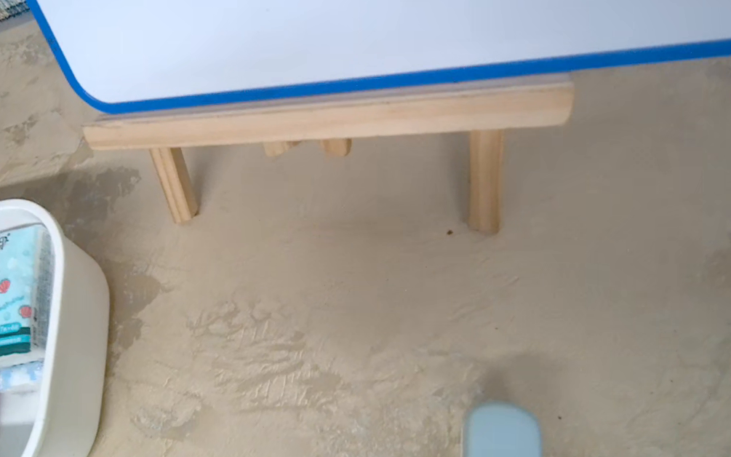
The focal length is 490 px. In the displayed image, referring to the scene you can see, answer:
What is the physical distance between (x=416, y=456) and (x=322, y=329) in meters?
0.077

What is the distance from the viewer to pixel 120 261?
307 mm

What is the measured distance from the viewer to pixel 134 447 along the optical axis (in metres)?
0.258

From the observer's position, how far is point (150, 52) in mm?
223

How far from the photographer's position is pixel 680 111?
0.299 meters

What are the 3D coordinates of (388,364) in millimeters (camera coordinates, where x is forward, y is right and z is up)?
(263, 10, -68)

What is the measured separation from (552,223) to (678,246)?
0.053m

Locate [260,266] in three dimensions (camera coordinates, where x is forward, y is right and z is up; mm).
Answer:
(293, -65, -22)

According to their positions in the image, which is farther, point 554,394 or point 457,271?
point 457,271

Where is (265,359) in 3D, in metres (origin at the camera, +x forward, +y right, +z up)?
(0.270, -0.058, -0.070)

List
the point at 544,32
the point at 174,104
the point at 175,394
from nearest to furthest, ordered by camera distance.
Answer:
the point at 544,32, the point at 174,104, the point at 175,394

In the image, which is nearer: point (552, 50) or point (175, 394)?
point (552, 50)

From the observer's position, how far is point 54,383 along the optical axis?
0.708ft

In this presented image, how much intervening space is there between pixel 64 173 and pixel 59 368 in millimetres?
179

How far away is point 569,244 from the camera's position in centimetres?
27.8

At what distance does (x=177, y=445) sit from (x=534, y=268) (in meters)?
0.212

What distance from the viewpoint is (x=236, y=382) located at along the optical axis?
267 millimetres

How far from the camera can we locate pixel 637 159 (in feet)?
0.955

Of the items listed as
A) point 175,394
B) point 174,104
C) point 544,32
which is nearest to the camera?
point 544,32

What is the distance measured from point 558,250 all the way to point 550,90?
9.7cm

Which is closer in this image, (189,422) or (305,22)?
(305,22)

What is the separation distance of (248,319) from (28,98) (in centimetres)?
28.8

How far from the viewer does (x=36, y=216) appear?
256 mm
